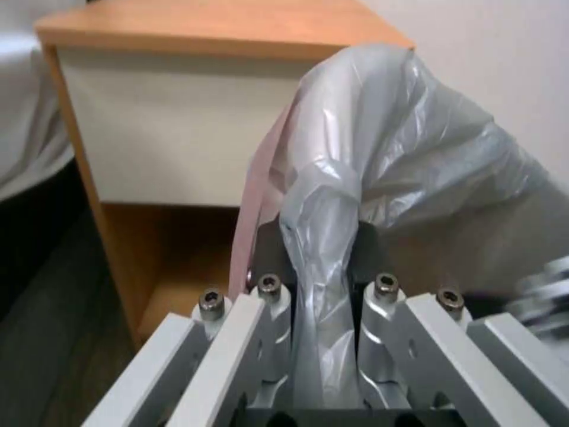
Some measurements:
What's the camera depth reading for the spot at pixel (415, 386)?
8.0 cm.

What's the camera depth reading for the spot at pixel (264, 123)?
33.4 cm.

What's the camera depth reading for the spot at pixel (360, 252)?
10.8 cm.

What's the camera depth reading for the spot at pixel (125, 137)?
34.1 cm.

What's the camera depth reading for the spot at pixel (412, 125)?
13.0 cm.

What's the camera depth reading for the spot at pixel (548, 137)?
71.3 cm.

